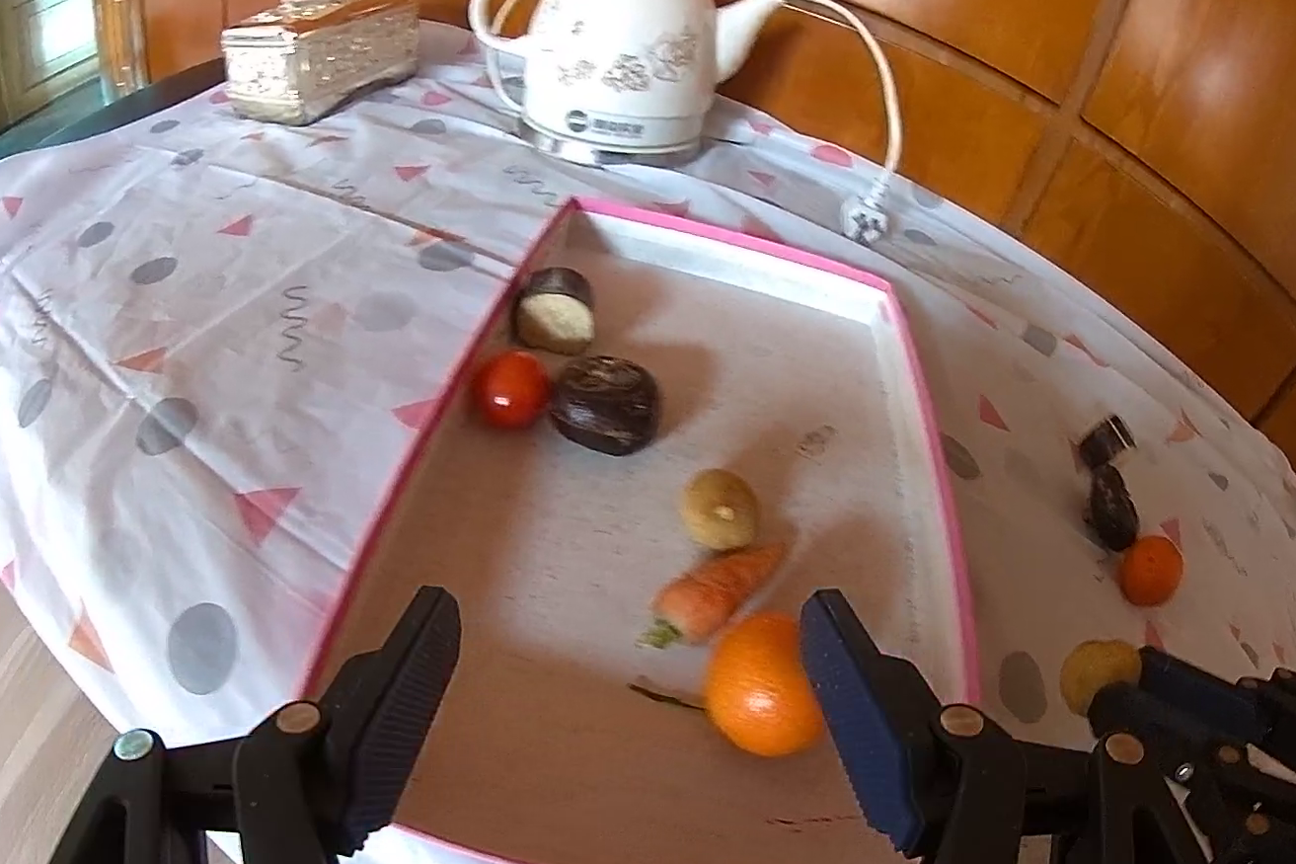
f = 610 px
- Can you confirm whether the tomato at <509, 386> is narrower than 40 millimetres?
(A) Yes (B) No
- A
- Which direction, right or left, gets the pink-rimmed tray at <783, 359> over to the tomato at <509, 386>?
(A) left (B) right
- A
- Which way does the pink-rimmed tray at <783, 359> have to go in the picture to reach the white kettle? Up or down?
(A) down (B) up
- B
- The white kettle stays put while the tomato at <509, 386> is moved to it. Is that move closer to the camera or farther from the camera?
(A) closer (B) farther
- B
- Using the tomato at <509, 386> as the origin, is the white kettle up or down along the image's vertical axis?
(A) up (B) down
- A
